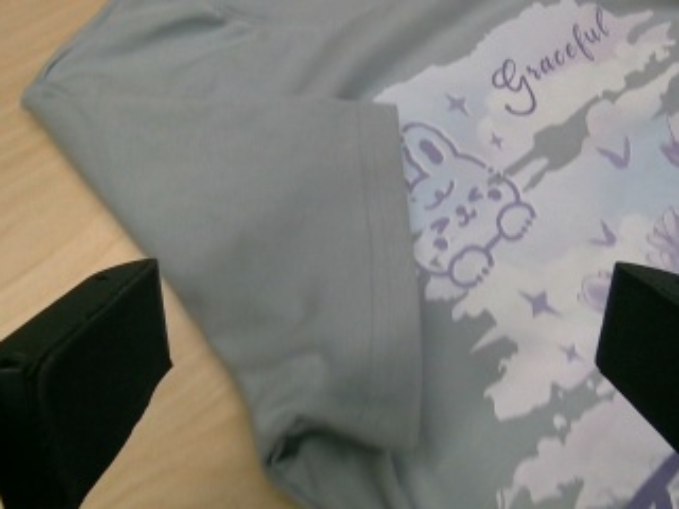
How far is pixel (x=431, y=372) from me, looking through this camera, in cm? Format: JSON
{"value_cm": 17.3}

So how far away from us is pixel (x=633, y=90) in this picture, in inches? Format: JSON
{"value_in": 9.0}

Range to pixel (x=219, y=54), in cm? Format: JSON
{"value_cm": 22.1}

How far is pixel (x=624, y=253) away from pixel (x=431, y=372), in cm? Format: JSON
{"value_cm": 10.1}

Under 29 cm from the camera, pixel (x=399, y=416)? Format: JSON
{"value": true}

